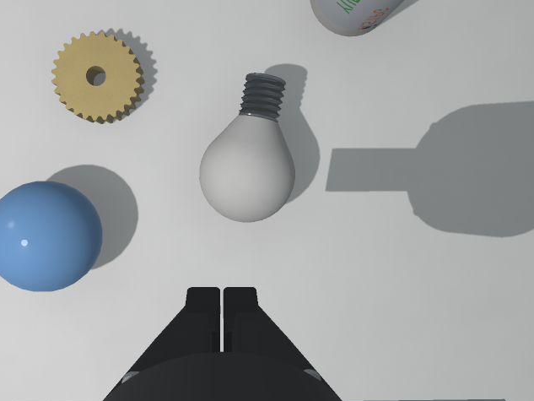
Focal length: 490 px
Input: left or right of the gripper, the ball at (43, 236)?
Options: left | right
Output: left
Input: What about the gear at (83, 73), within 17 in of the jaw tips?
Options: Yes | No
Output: Yes
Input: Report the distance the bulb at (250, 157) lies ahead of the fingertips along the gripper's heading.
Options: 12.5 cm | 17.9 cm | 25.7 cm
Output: 12.5 cm
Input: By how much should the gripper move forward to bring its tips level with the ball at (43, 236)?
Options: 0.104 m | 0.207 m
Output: 0.104 m
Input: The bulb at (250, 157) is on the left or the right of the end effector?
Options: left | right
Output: right
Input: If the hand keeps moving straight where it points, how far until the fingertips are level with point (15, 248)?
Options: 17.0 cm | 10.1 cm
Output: 10.1 cm
